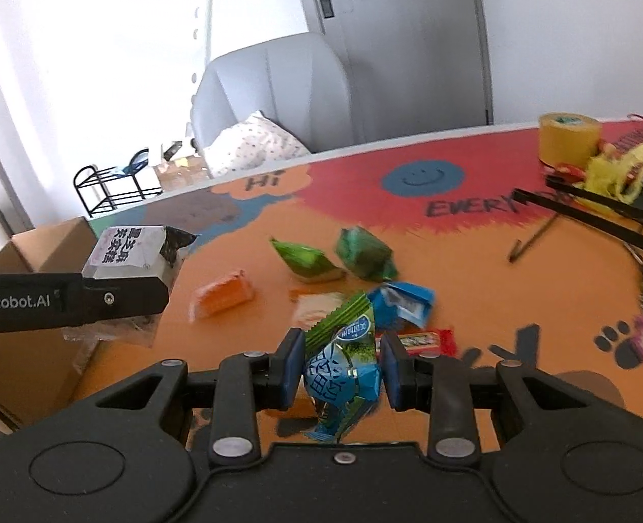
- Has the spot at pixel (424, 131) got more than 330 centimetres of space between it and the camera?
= No
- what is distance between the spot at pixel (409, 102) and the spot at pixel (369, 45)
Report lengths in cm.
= 37
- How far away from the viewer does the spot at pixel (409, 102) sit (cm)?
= 183
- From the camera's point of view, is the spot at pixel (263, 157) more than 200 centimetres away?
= No
